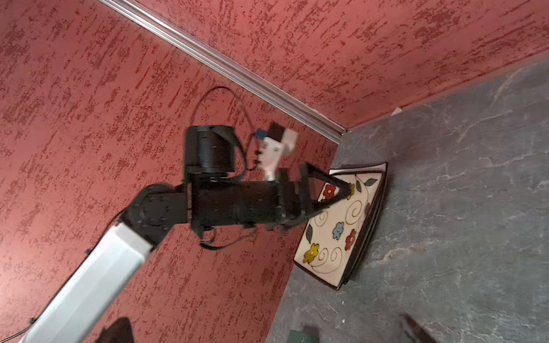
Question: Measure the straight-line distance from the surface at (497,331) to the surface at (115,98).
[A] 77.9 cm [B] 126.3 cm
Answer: A

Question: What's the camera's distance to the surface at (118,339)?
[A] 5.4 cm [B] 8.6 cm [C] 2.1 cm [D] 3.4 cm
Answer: B

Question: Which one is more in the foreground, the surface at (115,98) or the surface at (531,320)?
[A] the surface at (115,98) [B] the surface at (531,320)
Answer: B

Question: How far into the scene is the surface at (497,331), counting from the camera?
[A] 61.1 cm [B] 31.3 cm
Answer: B

